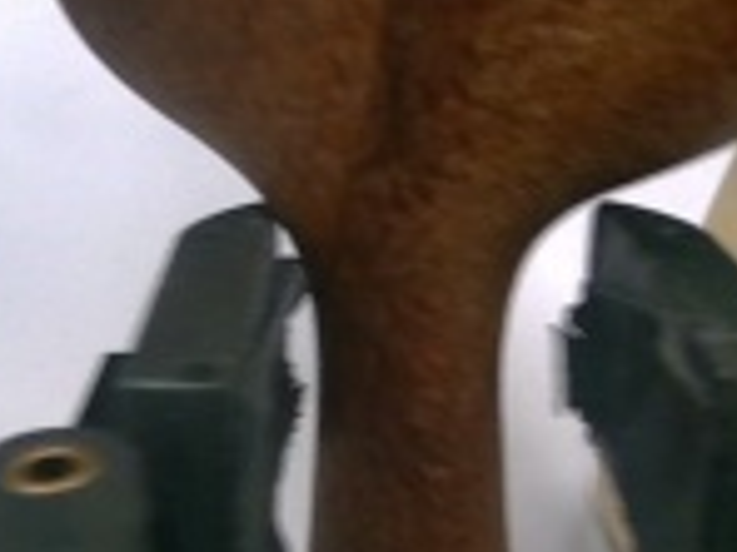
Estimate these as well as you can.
Looking through the camera, the brush handle at <410, 450> is about 0.091 metres away.
The estimated depth of point <515, 196> from the camera is 0.086 metres.
From the camera's viewpoint, the farther of point <694, 499> and point <12, 186> is point <12, 186>.
The scene depth at point <595, 22> is 0.079 metres.
Seen from the camera, point <614, 350> lies at a depth of 0.093 metres.
